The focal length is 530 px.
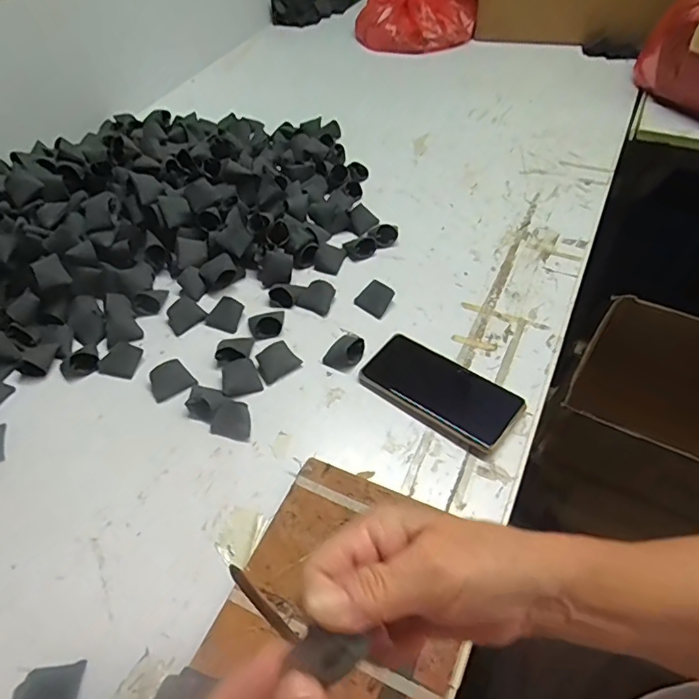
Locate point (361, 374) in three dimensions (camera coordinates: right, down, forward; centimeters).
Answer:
(1.3, 2.7, 56.6)

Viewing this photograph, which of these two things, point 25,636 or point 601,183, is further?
point 601,183

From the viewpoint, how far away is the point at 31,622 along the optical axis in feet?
1.41

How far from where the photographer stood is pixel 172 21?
106.5cm

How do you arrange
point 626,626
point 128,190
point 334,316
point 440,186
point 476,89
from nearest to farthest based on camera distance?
1. point 626,626
2. point 334,316
3. point 128,190
4. point 440,186
5. point 476,89

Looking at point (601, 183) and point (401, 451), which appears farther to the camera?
point (601, 183)

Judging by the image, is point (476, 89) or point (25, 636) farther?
point (476, 89)

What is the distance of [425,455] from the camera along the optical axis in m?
0.51

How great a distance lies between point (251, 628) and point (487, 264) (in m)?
0.49

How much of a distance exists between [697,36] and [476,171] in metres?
0.34

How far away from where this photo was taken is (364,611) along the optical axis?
0.678 feet

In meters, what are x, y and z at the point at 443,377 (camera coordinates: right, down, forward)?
(0.099, 0.030, 0.556)

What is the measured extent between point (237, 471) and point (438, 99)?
0.75m

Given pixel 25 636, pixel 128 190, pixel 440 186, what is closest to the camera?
pixel 25 636

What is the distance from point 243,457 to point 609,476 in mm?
732

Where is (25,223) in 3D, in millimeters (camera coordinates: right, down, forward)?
(-404, -157, 655)

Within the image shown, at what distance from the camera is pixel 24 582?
45.1 cm

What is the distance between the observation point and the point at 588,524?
43.79 inches

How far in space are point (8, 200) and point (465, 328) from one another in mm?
614

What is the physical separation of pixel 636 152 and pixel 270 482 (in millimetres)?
805

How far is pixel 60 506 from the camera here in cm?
50.2

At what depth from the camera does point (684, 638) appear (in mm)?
271

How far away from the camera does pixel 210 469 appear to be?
20.12 inches
